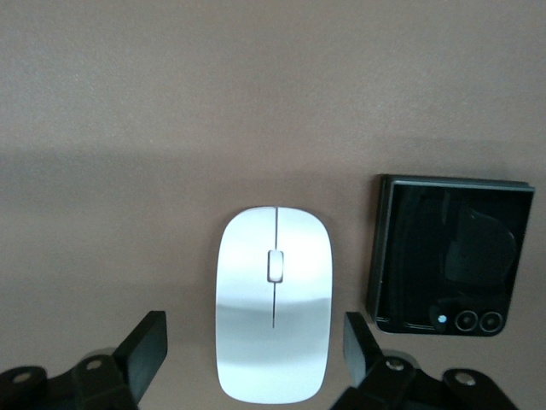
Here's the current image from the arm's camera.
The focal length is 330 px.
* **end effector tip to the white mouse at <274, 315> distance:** 1.5 centimetres
